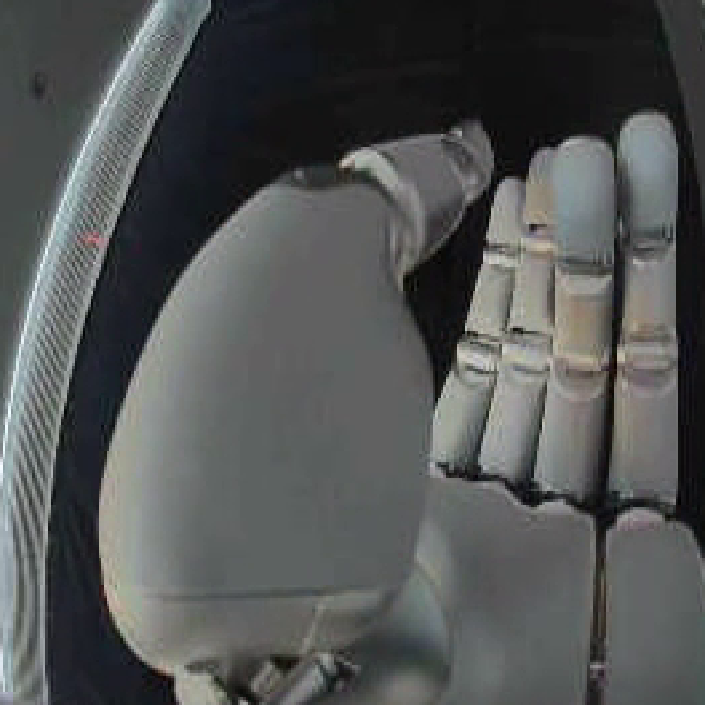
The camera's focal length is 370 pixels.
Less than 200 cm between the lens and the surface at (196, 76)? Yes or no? Yes
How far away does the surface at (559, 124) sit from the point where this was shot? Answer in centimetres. It's 53.1 cm away.
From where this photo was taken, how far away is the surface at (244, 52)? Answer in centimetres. Maybe 100.4 cm.
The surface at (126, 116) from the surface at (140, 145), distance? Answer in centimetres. It's about 12.0 cm.
